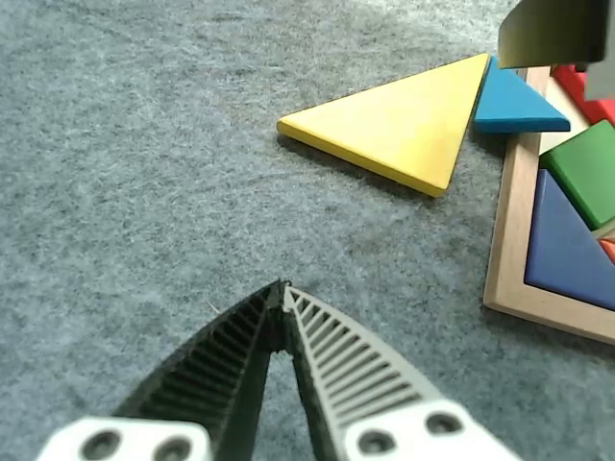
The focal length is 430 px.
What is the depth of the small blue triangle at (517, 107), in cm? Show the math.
Physical size ≈ 2.2 cm
Edges: (495, 133), (534, 89)
Apparent size = √((534 - 495)² + (133 - 89)²) = 59 px
Depth = focal length × physical size / apparent size = 430 × 2.2 / 59 = 16.0 cm
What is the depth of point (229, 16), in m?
0.183
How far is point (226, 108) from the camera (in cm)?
17.1
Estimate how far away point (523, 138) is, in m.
0.172
